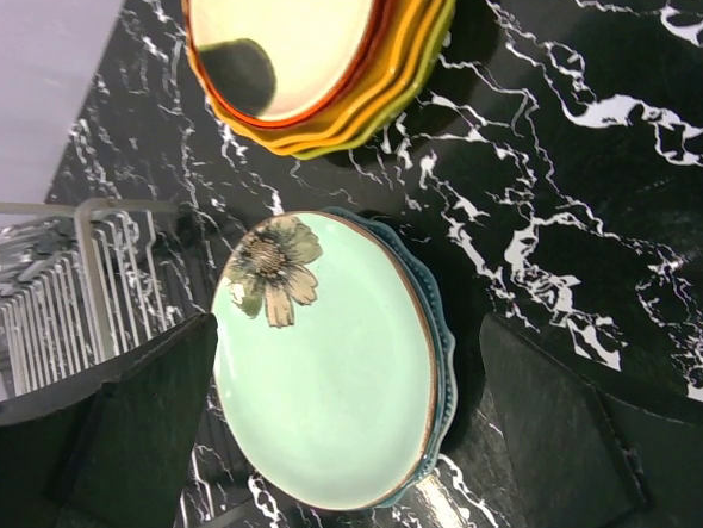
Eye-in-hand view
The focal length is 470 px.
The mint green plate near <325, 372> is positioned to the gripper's left.
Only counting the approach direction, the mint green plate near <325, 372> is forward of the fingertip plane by 0.07 meters.
